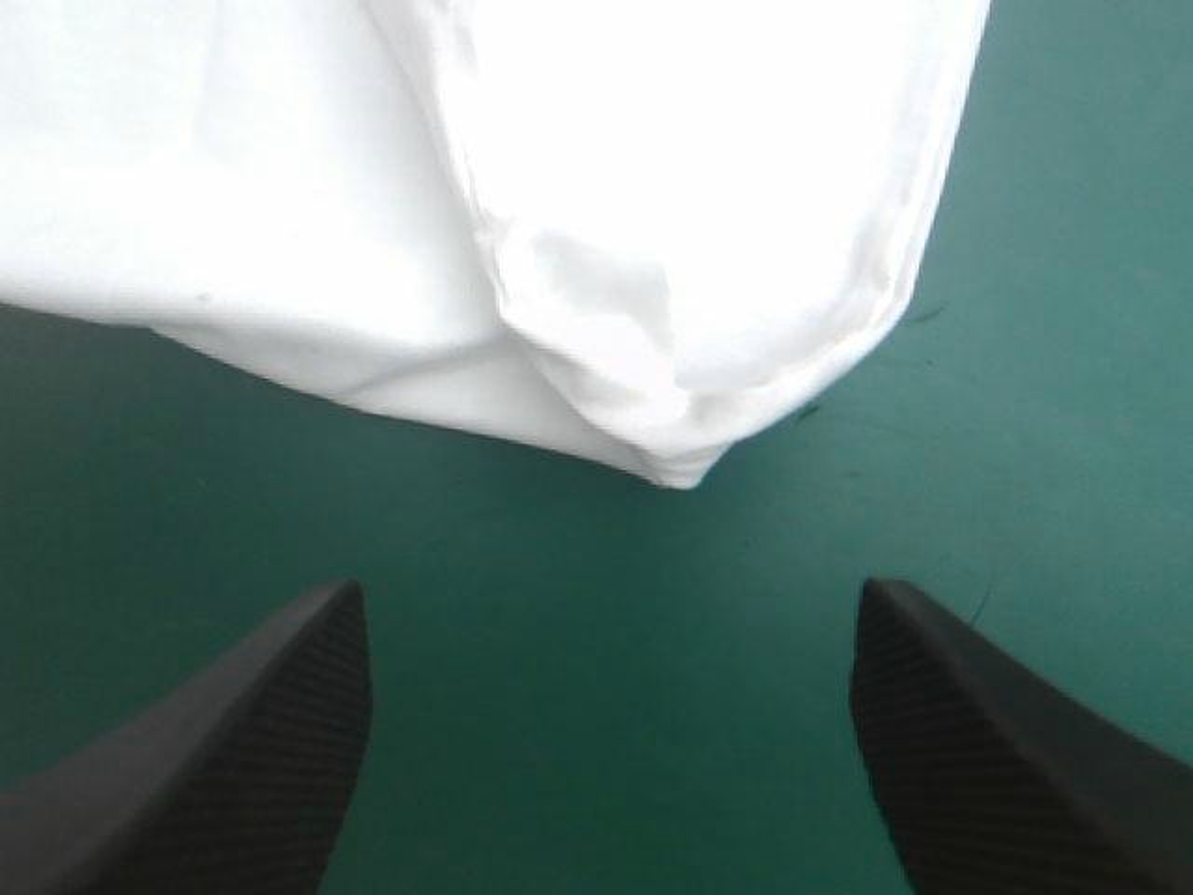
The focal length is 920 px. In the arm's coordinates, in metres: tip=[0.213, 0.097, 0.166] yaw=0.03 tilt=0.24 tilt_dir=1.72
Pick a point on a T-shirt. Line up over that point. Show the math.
T-shirt: at (709, 189)
Going straight down, the gripper lands at: (611, 495)
Offset right in the image ≈ 0.019 m
Offset up in the image ≈ 0.068 m
Image right, in the arm's axes = (cos(yaw), sin(yaw)) = (cos(0.03), sin(0.03)) = (1.000, 0.030)
Image up, in the arm's axes = (-sin(yaw), cos(yaw)) = (-0.030, 1.000)
Move = offset right × image right + offset up × image up = 0.019 × (1.000, 0.030) + 0.068 × (-0.030, 1.000) = (0.017, 0.069) m
New position = tip + move = (0.213, 0.097) + (0.017, 0.069) = (0.230, 0.166) m
Distance to move = √(0.017² + 0.069²) = 0.071 m
Lined up already (within 0.02 m)? 0.071 ≥ 0.02, so no
